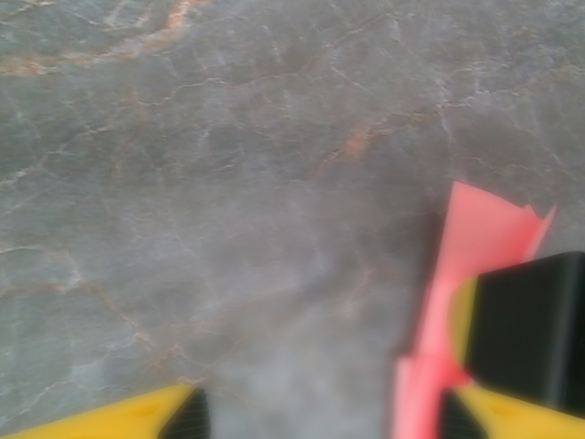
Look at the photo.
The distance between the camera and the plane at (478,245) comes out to 26.5 cm.
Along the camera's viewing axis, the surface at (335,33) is 26.8 cm out.
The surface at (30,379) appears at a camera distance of 19.9 cm.
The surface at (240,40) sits 25.2 cm from the camera.
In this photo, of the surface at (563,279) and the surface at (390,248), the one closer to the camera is the surface at (563,279).
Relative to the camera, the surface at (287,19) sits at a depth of 26.2 cm.
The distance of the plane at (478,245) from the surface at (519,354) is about 12.4 cm.
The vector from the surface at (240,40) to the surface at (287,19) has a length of 3.1 cm.
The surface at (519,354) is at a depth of 14.9 cm.
